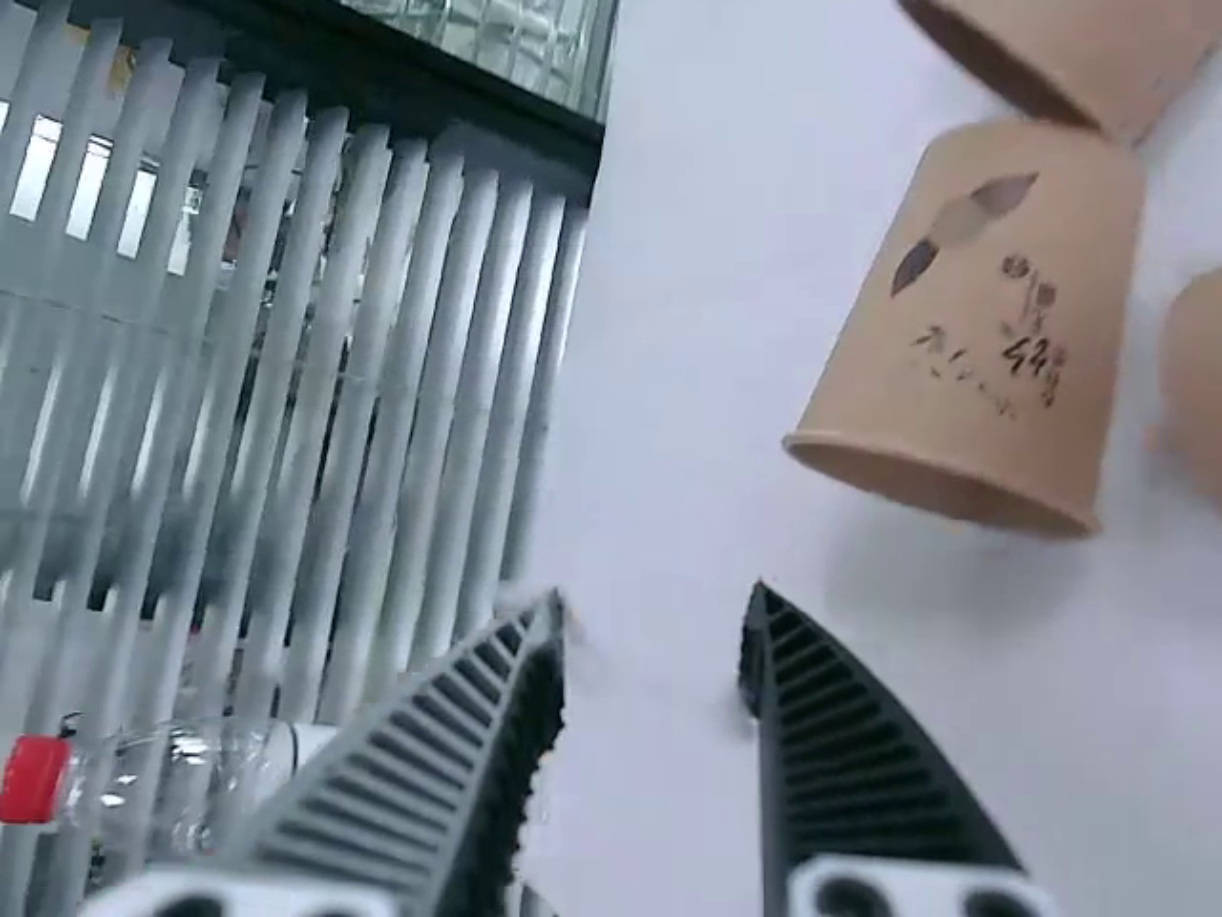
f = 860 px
Okay, and how long is the brown paper cup at x=961, y=402 in centimeters? No need to be exact. Just the number. 10
